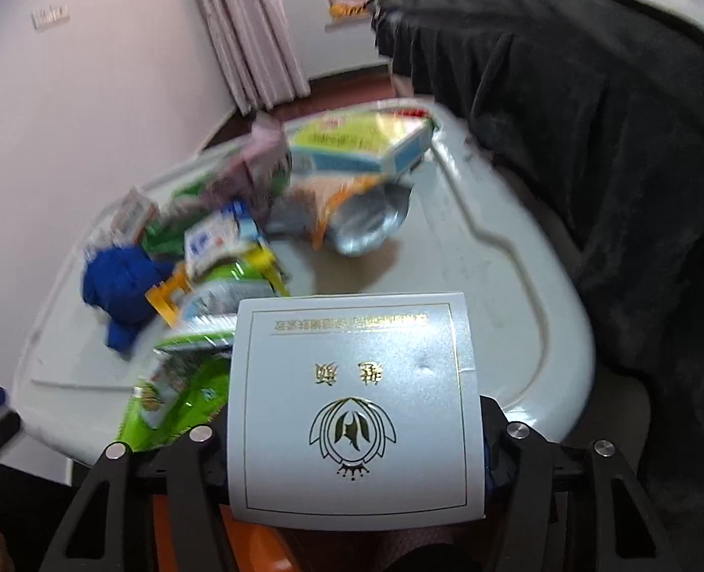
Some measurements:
Where in the image can you see a grey table?
(527, 287)
Where in the image do you see a pale blue box, and how far from the camera (in millimeters)?
(354, 405), 68 mm
Locate the green-and-blue flat box with one point.
(359, 144)
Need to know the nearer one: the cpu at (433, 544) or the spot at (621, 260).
No cpu in this image.
